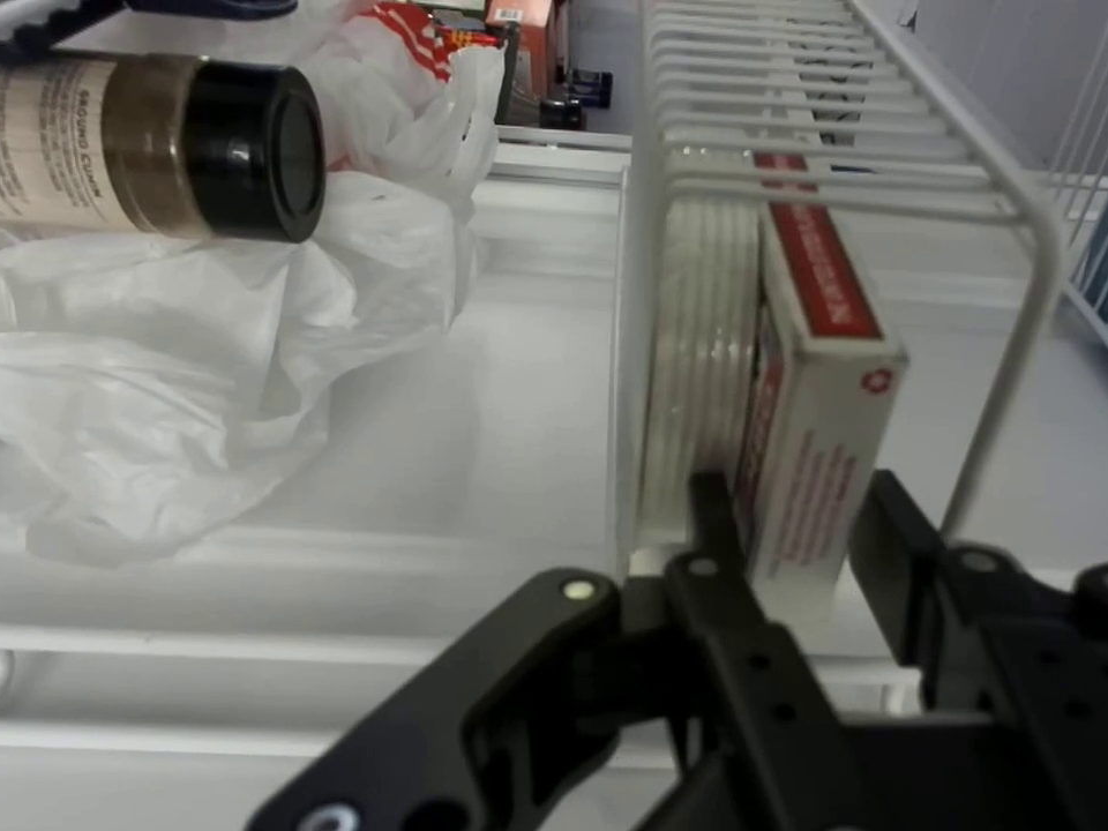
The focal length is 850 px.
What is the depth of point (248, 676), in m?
0.19
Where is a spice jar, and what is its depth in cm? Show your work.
Location: (114, 143)
Opposite edges: (105, 229), (116, 55)
Span in the image = √((116 − 105)² + (229 − 55)²) = 174 px
True span ≈ 4.1 cm
Depth = focal length × true span ÷ span in the image = 850 × 4.1 ÷ 174 = 20.0 cm
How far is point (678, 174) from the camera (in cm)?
15.6
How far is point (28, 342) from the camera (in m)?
0.19
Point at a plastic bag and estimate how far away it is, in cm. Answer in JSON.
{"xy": [186, 334], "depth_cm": 22.3}
